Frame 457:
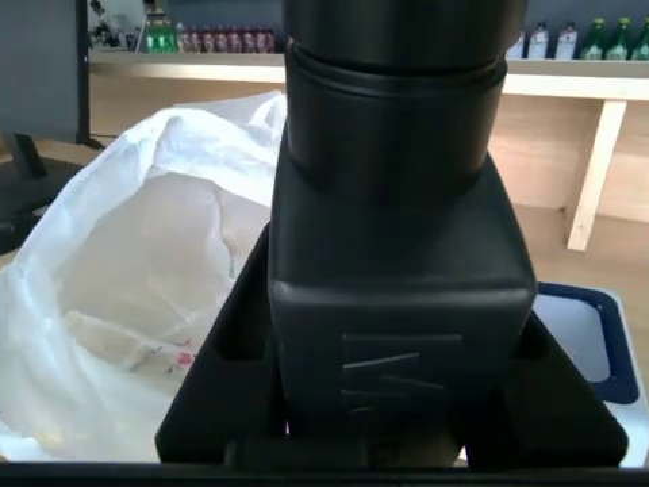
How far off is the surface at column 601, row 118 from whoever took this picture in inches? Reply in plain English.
Around 16.0 inches.
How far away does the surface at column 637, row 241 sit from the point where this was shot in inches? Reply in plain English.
Approximately 18.7 inches.
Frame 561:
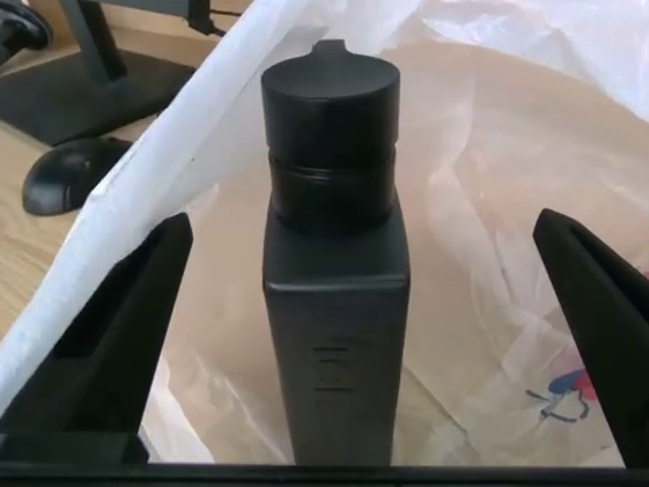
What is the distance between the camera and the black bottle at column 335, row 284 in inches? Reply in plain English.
Looks like 3.7 inches.
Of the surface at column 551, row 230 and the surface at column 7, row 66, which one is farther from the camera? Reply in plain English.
It would be the surface at column 7, row 66.
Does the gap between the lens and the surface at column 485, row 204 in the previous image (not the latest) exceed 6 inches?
No
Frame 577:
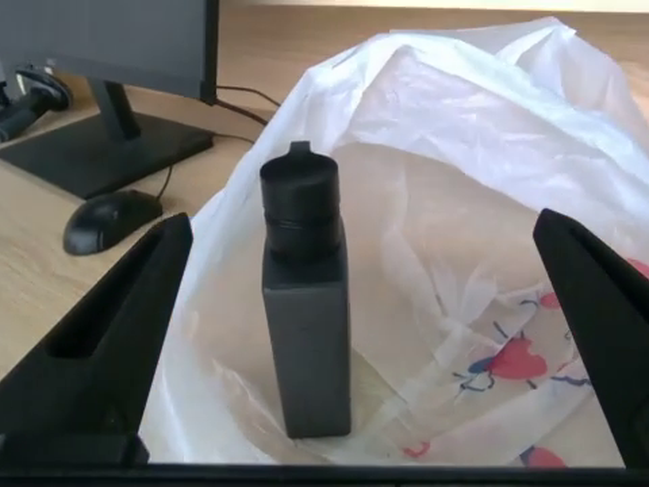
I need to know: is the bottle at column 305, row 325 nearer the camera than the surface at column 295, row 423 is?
Yes
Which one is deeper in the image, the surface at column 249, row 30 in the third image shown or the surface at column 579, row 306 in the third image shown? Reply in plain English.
The surface at column 249, row 30 in the third image shown is the more distant one.
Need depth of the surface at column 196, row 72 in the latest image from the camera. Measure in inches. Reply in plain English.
I'd estimate 14.2 inches.
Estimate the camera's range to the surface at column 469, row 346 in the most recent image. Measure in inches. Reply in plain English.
Close to 10.4 inches.
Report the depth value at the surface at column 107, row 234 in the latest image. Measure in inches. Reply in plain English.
That's 14.9 inches.
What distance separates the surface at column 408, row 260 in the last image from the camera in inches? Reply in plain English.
Estimated at 12.9 inches.
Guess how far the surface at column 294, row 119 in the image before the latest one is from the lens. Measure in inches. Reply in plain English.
Close to 3.4 inches.
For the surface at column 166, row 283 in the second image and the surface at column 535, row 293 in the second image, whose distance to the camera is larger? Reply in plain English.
My answer is the surface at column 535, row 293 in the second image.
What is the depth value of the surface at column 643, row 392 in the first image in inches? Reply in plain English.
Looks like 8.8 inches.
